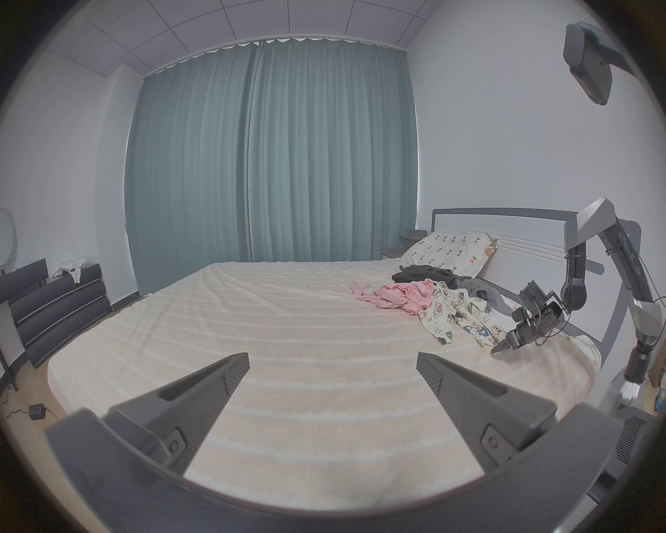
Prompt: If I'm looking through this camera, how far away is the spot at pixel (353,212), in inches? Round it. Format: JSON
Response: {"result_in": 66}

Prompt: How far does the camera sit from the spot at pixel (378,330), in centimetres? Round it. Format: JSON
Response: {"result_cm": 55}

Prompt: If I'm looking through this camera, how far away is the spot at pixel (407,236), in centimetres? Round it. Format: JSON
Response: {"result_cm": 175}

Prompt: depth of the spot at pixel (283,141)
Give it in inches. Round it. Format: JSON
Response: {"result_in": 56}

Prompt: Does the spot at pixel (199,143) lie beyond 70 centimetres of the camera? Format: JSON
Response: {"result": true}

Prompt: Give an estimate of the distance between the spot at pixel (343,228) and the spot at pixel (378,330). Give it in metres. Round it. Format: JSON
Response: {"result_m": 1.28}

